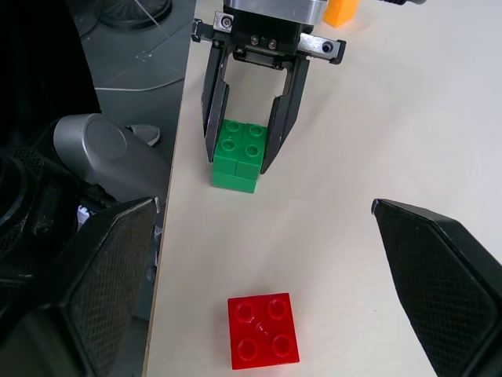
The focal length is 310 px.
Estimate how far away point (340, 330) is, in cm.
19.0
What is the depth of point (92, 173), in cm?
36.8
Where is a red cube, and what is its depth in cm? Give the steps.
Pixel: (263, 330)
Endpoints: (230, 334), (294, 327)
Span in pixels = √((294 - 230)² + (334 - 327)²) = 64 px
Real span ≈ 3.1 cm
Distance = focal length · real span / span in pixels = 310 · 3.1 / 64 = 15.0 cm
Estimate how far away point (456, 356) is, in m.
0.062
